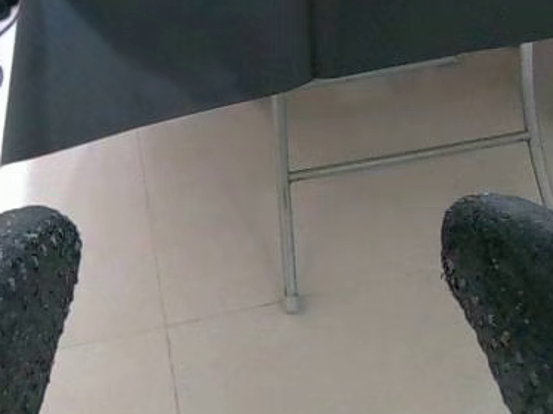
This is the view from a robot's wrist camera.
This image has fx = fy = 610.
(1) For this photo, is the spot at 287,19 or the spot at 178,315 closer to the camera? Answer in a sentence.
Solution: It's the spot at 287,19.
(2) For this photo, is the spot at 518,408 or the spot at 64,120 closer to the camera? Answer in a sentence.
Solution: It's the spot at 518,408.
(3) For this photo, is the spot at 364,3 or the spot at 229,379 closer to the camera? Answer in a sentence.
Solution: It's the spot at 364,3.
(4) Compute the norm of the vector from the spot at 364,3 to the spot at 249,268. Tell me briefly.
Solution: Around 69.7 cm, point to point.
